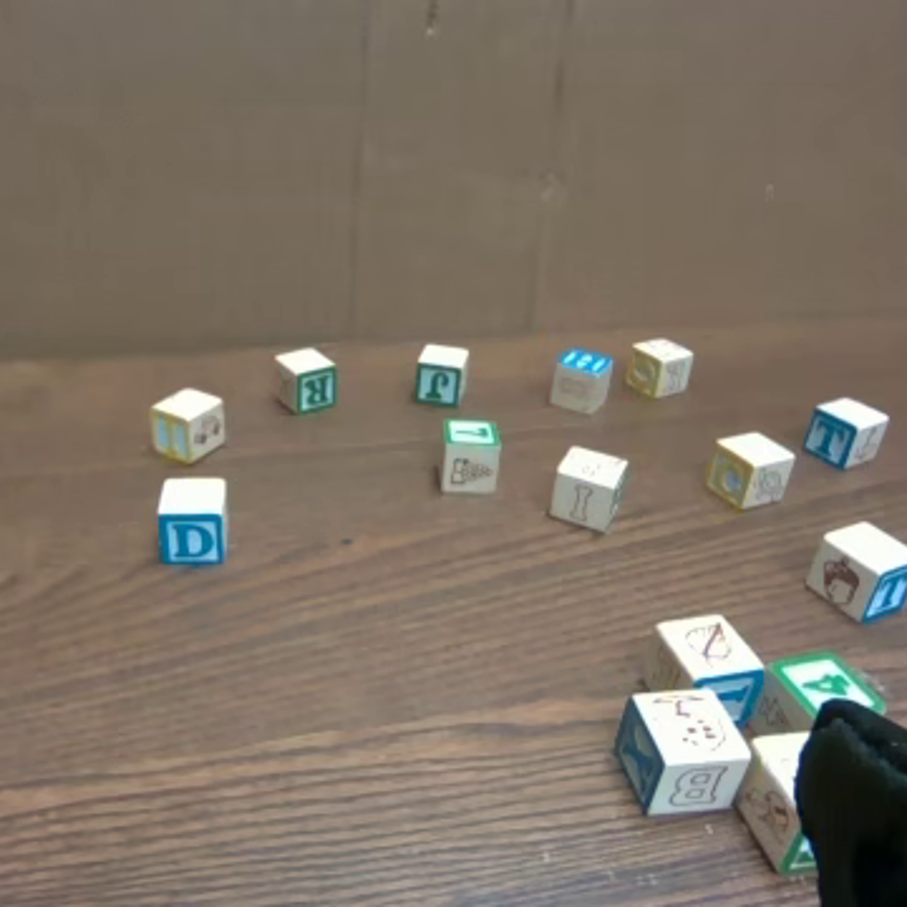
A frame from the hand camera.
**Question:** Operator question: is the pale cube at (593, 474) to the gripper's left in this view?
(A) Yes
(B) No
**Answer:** (B) No

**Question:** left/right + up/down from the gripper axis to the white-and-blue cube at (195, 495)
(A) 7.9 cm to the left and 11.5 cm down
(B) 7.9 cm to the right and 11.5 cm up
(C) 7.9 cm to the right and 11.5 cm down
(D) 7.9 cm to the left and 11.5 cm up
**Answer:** (A) 7.9 cm to the left and 11.5 cm down

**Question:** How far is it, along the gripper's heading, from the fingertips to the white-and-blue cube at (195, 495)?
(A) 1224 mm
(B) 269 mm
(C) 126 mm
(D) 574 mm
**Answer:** (B) 269 mm

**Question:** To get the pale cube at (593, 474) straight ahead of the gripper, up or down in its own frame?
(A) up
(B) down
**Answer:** (B) down

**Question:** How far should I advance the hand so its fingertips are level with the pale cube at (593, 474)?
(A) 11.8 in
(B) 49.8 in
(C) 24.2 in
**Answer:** (A) 11.8 in

